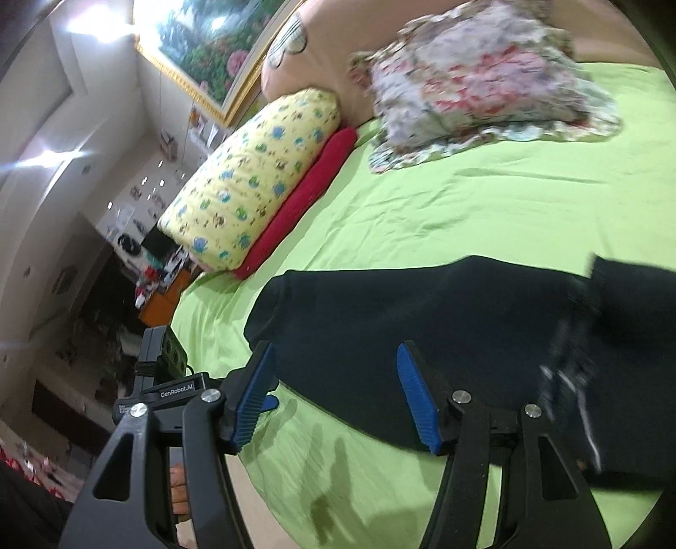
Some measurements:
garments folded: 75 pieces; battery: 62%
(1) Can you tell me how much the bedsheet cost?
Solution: I can't tell what the bedsheet cost from the photo.
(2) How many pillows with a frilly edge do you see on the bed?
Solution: There is one pillow with a frilly edge.
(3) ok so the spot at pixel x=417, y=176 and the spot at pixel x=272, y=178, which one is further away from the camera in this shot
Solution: spot at pixel x=272, y=178
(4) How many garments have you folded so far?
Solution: 75 pieces
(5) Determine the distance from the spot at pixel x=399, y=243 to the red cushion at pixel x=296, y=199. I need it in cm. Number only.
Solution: 32
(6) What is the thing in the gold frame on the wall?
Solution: A picture of flowers
